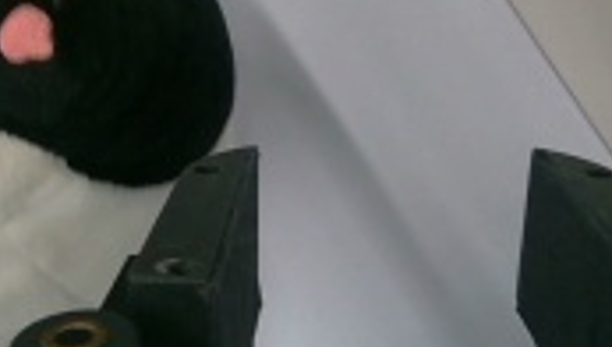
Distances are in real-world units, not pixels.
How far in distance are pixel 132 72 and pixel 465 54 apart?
0.510 feet

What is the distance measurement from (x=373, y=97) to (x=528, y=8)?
6.3 centimetres

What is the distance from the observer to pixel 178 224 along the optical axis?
0.281ft

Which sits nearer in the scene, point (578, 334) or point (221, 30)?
point (578, 334)

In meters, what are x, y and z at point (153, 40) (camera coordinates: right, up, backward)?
(-0.032, 0.029, -0.165)

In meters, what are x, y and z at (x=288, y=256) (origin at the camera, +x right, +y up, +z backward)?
(-0.006, -0.028, -0.264)

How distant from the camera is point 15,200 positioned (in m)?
0.189

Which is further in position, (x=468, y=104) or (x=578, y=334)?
(x=468, y=104)

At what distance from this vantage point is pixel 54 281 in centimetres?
20.5

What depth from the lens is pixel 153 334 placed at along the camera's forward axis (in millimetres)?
74

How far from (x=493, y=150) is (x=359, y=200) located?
5.0cm

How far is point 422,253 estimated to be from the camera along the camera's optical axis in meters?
0.259

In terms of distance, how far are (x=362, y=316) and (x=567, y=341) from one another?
0.167 meters

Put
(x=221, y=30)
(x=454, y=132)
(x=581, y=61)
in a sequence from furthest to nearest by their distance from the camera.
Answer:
(x=454, y=132) → (x=581, y=61) → (x=221, y=30)

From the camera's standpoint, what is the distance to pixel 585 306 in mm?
84

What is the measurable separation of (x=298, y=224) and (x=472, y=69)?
8.5 centimetres

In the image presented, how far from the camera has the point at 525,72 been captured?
0.909ft

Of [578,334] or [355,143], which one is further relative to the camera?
[355,143]

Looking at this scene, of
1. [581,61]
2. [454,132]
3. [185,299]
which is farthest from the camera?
[454,132]

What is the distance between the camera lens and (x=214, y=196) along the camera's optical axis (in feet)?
0.305

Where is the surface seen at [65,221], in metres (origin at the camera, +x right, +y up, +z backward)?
(-0.061, -0.012, -0.197)

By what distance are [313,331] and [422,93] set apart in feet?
0.307

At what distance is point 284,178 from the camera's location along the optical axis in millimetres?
274
